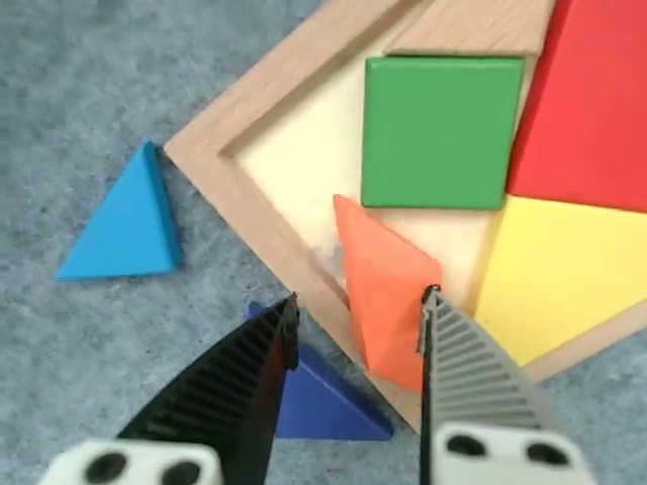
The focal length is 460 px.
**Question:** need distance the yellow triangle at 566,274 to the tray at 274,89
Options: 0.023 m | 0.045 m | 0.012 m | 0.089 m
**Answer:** 0.089 m

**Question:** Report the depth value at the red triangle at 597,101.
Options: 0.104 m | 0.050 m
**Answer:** 0.104 m

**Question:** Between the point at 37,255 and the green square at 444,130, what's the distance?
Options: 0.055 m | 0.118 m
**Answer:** 0.118 m

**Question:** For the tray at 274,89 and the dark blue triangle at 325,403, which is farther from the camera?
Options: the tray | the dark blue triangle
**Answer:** the dark blue triangle

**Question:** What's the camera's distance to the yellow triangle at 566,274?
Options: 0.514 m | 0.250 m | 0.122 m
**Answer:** 0.122 m

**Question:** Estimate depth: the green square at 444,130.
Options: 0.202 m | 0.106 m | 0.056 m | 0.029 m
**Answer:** 0.106 m

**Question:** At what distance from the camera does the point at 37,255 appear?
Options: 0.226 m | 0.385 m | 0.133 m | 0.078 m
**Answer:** 0.133 m

